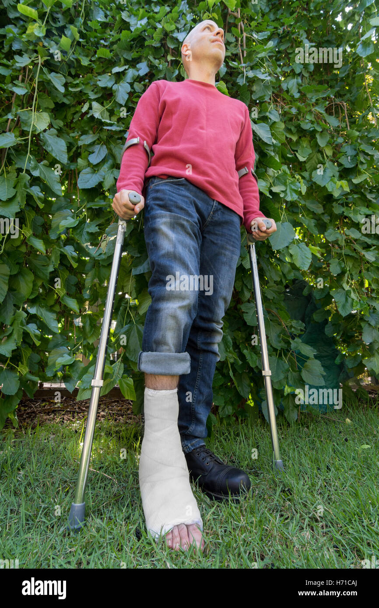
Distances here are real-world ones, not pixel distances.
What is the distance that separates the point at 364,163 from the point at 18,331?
5.50 ft

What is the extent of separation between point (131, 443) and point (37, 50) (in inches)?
61.3

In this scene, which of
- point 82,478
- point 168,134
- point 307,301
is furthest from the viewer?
point 307,301

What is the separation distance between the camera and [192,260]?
1165 millimetres

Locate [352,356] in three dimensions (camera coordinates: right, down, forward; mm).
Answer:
(816, 263, 1912)

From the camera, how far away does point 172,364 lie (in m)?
1.05

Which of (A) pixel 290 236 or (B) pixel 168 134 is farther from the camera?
(A) pixel 290 236

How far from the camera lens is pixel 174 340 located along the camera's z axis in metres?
1.08

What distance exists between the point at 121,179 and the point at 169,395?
67cm

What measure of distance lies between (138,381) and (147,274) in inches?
17.1

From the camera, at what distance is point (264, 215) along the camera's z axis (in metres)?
1.46

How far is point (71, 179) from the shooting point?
1.73 metres

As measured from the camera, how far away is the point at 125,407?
2.21m

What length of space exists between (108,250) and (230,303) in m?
0.66

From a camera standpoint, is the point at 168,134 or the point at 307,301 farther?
the point at 307,301

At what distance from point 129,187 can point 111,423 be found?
1.12m

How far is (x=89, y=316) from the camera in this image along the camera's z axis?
1530 millimetres

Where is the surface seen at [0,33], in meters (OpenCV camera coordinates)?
(-0.71, -1.01, 1.43)

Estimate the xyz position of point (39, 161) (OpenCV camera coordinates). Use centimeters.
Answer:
(-65, -62, 166)

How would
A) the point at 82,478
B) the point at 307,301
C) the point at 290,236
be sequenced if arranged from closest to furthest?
the point at 82,478 → the point at 290,236 → the point at 307,301

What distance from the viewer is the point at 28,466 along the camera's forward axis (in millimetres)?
1328

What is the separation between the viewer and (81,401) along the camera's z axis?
229cm
